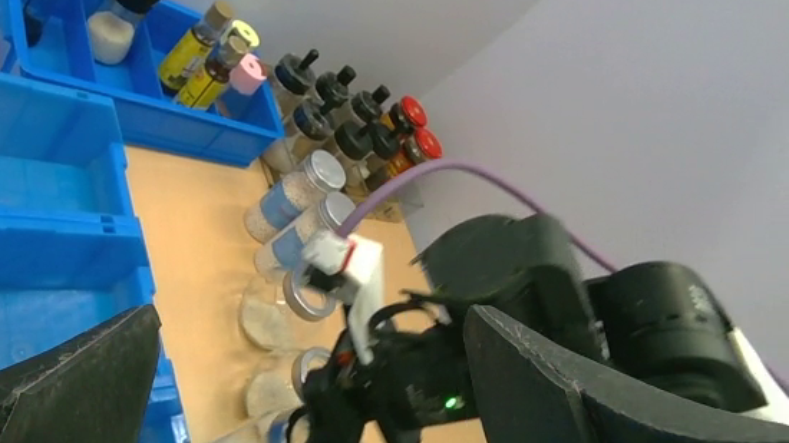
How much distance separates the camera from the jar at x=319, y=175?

Approx. 670 mm.

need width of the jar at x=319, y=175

Approx. 51 mm.

